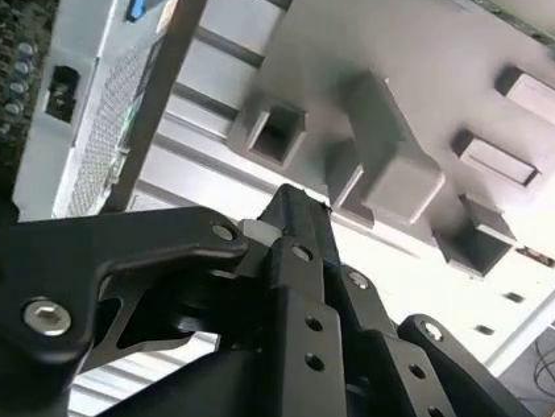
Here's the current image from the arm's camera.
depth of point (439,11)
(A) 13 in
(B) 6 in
(A) 13 in
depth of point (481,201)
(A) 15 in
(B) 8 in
(A) 15 in
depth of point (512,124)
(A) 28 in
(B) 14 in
(B) 14 in
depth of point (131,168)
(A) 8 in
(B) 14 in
(B) 14 in
